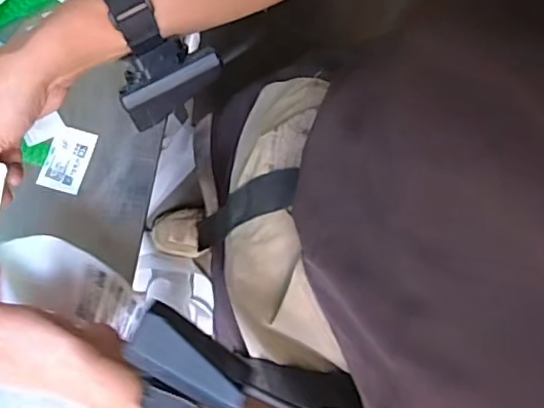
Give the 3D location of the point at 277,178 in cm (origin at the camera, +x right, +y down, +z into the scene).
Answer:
(0.1, -2.1, 44.2)

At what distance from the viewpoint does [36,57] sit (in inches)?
12.84

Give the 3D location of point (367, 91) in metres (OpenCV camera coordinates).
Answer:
(0.047, -0.059, 0.307)

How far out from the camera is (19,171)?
1.274 ft

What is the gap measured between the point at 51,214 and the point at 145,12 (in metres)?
0.24

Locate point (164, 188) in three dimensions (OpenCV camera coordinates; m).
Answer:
(-0.270, -0.041, 1.398)

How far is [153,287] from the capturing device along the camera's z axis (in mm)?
1246

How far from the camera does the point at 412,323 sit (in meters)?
0.27

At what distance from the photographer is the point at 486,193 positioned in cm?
23.6

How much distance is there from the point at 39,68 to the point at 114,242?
223mm

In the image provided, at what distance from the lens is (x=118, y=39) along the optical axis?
1.127 ft

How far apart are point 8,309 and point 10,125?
112 mm

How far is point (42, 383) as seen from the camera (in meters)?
0.34

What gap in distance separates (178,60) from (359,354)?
0.645 feet

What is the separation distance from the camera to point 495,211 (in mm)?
233

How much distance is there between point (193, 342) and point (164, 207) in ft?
3.59

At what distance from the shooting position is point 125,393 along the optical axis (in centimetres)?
33.5

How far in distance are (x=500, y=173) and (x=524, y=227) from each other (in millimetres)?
21
